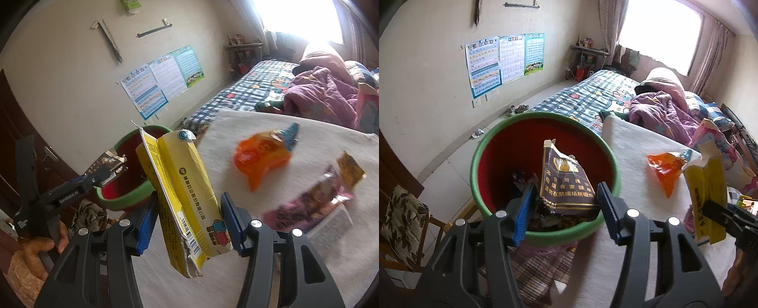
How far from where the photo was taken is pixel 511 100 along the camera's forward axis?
169.8 cm

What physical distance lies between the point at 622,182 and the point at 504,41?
163.2 centimetres

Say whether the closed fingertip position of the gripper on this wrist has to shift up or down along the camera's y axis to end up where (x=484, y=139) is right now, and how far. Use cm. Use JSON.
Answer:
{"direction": "up", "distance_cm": 5.1}

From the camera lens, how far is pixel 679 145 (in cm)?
37.5

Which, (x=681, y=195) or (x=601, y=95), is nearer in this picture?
(x=681, y=195)

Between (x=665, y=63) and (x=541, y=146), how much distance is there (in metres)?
2.855

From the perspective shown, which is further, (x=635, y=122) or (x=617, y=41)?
(x=617, y=41)

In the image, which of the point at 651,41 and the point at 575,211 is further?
the point at 651,41

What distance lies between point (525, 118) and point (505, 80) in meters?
1.499

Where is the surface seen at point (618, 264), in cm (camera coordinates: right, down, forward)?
(7.6, 17.3, 15.6)

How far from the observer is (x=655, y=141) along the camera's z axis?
14.38 inches

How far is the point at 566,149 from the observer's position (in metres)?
0.316

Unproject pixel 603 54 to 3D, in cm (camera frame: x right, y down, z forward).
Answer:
(64.2, -173.4, 219.4)

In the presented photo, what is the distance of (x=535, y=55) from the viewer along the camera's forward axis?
64.28 inches

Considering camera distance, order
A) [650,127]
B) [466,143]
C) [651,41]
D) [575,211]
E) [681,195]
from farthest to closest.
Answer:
[651,41], [466,143], [650,127], [681,195], [575,211]

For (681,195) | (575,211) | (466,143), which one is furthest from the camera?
(466,143)

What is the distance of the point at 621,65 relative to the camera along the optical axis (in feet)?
7.485

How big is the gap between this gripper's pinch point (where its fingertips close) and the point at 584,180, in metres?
0.018

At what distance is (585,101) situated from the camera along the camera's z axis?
1.124 m

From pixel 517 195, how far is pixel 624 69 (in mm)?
2795

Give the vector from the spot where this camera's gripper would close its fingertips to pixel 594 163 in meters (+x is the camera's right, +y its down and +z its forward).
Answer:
(0.051, -0.007, 0.145)

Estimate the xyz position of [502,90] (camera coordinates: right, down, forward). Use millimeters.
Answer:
(-756, -676, 1473)

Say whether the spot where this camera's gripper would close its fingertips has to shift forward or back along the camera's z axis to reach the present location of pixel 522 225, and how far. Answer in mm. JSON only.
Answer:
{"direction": "back", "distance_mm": 55}

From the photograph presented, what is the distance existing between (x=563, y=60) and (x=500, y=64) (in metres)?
1.372

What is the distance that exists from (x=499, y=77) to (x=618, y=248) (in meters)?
1.697

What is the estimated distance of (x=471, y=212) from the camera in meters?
0.425

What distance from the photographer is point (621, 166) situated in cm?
29.0
